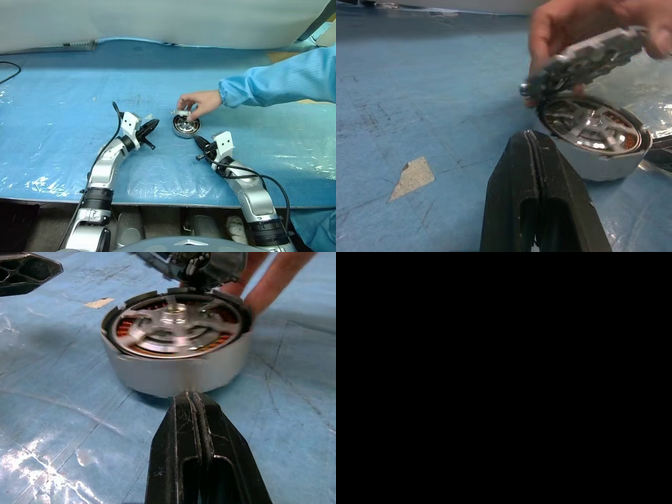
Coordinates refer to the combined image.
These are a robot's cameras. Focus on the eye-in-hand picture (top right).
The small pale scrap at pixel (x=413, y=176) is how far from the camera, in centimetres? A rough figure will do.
14 centimetres
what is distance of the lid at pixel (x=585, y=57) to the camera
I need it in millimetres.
128 millimetres
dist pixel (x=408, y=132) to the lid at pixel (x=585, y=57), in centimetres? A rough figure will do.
15 centimetres
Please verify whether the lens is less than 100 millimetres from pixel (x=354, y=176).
no
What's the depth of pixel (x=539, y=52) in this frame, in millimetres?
159 millimetres
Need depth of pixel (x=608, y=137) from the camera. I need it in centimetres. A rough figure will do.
16 centimetres
